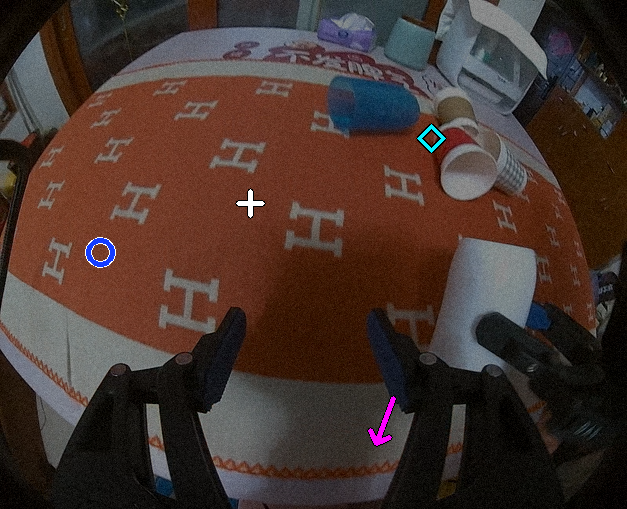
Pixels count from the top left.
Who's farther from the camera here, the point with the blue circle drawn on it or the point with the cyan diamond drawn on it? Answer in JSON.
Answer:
{"result": "point with the cyan diamond drawn on it"}
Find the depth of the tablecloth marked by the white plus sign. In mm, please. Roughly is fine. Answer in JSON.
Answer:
{"result_mm": 212}
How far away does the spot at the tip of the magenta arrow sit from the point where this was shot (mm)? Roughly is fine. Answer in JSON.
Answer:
{"result_mm": 138}
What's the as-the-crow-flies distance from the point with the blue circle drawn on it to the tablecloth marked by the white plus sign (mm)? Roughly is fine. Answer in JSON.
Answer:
{"result_mm": 158}
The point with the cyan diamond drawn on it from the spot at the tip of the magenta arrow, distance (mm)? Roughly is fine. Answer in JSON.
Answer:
{"result_mm": 386}
